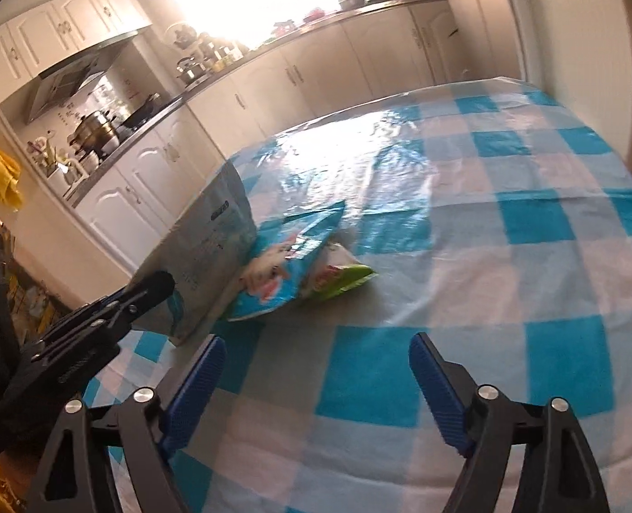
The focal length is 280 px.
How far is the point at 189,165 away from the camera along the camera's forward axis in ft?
5.51

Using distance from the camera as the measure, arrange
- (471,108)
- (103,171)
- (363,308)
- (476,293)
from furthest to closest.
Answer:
(103,171), (471,108), (363,308), (476,293)

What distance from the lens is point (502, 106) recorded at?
25.7 cm

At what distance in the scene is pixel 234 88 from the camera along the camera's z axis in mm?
1544

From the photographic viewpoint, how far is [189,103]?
1.65 metres

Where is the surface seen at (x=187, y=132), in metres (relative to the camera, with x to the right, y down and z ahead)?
(-0.905, -0.885, 1.662)

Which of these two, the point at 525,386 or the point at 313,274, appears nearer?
the point at 525,386

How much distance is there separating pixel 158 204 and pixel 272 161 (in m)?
1.37

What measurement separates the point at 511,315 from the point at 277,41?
178.6 cm

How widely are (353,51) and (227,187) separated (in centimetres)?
158.4

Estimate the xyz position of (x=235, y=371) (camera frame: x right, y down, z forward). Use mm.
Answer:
(-56, 79, 174)

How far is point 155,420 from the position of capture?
61mm

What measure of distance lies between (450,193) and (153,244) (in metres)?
1.58

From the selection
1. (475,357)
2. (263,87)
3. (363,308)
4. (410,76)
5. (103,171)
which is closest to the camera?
(475,357)

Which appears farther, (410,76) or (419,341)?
(410,76)

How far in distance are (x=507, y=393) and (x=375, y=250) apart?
12.9 cm

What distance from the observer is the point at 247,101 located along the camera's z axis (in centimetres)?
161.4

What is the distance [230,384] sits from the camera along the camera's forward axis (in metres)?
0.17

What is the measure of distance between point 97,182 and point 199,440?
1475mm

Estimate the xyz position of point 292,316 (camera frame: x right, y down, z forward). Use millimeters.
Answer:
(-16, 41, 186)

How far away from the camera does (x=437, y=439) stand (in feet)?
0.33

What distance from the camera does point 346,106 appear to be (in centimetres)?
156.9

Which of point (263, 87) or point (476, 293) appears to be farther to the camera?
point (263, 87)
